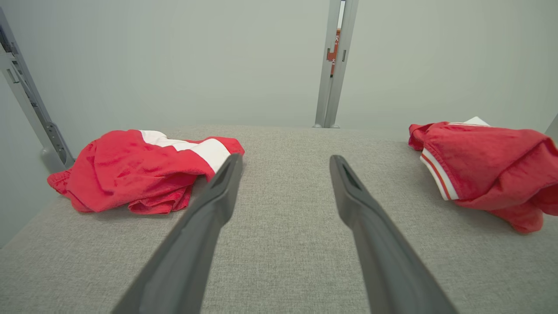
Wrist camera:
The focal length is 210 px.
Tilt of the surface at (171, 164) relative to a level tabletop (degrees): 16 deg
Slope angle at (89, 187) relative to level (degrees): 6 deg
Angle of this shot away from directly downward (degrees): 54 deg
